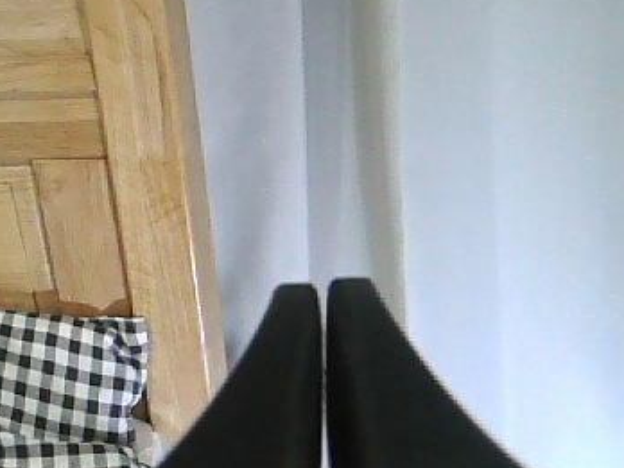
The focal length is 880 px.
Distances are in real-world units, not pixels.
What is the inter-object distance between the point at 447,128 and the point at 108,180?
0.287 m

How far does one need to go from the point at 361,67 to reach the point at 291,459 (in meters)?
0.695

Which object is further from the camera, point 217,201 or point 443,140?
point 217,201

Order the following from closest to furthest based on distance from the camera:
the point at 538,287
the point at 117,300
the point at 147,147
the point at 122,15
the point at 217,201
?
the point at 122,15, the point at 147,147, the point at 117,300, the point at 538,287, the point at 217,201

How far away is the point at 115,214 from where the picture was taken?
71.4 cm

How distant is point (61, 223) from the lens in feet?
2.371

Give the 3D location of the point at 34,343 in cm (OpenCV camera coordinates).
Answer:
(-21.8, 8.5, 72.4)

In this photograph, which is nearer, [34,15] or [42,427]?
[34,15]

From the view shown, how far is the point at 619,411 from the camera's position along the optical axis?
85.7cm

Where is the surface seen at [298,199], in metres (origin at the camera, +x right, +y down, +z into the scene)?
(-0.013, -0.035, 0.915)

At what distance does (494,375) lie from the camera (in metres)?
0.861

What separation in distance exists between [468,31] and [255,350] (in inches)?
26.91

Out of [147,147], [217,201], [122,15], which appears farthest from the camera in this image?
[217,201]

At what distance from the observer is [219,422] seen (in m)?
0.075

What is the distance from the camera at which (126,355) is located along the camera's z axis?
0.731 metres

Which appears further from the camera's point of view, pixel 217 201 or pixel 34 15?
pixel 217 201

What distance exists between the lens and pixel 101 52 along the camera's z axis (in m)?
0.642

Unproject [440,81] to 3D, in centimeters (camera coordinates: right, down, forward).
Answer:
(10.9, -12.8, 74.4)

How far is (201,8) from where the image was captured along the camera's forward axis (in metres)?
0.810

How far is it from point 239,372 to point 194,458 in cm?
2.4

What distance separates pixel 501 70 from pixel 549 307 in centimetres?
22.5

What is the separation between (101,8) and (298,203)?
1.138ft

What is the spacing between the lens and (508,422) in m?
0.879
